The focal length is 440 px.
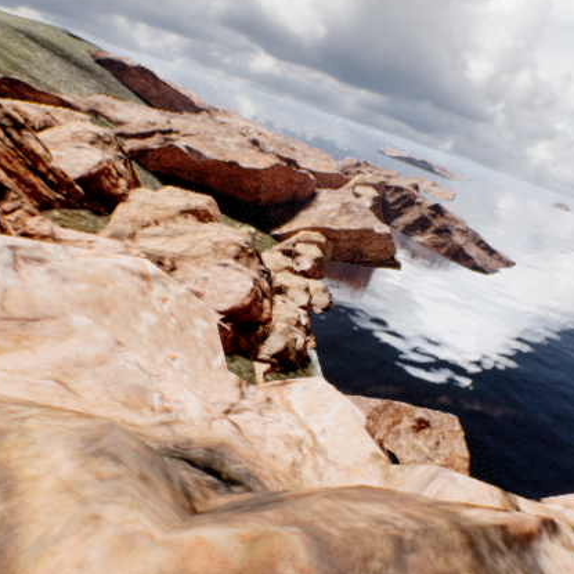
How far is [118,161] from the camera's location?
58.9 meters

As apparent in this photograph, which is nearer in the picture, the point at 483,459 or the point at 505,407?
the point at 483,459

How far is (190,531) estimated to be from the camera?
4095 millimetres

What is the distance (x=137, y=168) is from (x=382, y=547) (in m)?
76.3

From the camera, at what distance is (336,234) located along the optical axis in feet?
263

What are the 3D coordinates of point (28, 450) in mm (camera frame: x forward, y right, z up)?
(4825, -2891, -1845)

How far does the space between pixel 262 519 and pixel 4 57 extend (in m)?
96.3

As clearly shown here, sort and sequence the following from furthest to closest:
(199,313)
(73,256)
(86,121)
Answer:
(86,121) → (199,313) → (73,256)

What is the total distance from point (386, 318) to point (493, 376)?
670 inches

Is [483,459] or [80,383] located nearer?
[80,383]

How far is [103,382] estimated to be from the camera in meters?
9.97

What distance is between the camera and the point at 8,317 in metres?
10.2

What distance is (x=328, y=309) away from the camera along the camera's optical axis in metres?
63.6

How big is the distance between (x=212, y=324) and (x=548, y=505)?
41.9ft

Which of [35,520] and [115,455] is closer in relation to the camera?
[35,520]

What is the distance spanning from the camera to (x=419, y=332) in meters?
66.1

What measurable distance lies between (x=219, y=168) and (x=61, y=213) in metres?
36.4

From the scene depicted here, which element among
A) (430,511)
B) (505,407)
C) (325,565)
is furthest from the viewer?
(505,407)

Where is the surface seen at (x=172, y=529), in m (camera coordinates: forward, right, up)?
(4.38, -1.20, -2.54)

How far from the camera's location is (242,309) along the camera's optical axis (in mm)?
43975

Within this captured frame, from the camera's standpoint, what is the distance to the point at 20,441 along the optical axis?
4971mm

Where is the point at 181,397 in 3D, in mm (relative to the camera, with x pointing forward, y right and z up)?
(11166, -2694, -2891)

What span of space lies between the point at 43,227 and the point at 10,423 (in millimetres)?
41858
